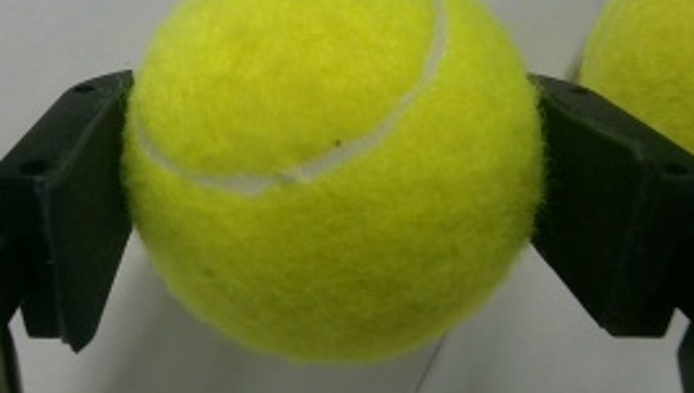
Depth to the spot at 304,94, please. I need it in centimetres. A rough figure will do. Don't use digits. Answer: seven centimetres
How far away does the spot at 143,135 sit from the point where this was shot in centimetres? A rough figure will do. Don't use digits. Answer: nine centimetres
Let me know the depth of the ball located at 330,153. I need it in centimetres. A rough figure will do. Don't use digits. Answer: seven centimetres
